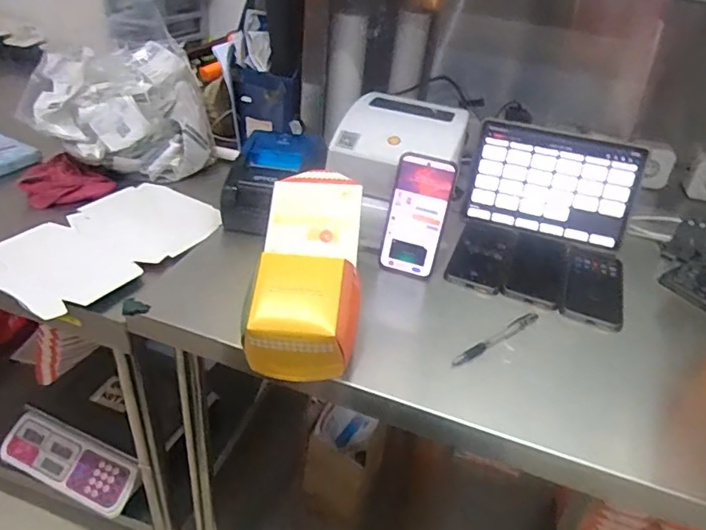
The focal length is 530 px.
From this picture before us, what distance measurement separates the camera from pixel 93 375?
3.913ft

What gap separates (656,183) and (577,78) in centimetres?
28.6

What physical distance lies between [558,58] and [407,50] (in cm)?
33.4

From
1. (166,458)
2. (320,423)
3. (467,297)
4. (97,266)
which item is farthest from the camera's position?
(166,458)

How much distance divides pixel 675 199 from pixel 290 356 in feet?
3.035

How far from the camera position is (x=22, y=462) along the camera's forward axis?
108.6 centimetres

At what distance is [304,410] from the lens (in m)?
1.296

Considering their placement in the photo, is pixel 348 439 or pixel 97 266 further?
pixel 348 439

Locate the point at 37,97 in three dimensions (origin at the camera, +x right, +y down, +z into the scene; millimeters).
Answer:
(-503, -267, 849)

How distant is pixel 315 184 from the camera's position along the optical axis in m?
0.643

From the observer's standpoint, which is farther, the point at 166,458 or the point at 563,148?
the point at 166,458

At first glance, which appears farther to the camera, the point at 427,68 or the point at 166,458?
the point at 166,458

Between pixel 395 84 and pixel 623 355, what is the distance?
662 millimetres

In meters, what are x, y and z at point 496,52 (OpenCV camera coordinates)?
(0.292, -0.431, 1.082)

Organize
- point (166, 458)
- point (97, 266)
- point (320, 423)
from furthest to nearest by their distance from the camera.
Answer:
point (166, 458)
point (320, 423)
point (97, 266)

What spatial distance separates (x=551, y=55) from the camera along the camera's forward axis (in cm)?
111.0

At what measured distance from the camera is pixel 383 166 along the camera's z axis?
28.25 inches

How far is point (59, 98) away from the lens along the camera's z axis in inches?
33.68

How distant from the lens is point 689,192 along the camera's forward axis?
1060 millimetres

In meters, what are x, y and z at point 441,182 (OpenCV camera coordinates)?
(0.115, -0.107, 0.693)

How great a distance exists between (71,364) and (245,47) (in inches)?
33.36

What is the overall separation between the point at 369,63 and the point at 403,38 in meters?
0.079

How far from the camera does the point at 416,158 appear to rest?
27.17 inches
